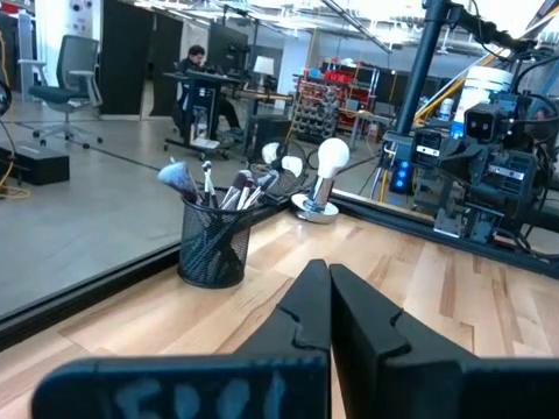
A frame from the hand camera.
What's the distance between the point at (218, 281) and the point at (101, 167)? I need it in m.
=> Around 2.697 m, point to point.
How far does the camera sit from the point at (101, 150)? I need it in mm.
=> Looks like 3039 mm.
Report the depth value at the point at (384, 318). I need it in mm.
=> That's 70 mm.
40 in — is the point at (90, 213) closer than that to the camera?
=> no
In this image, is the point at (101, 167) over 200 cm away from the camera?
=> yes
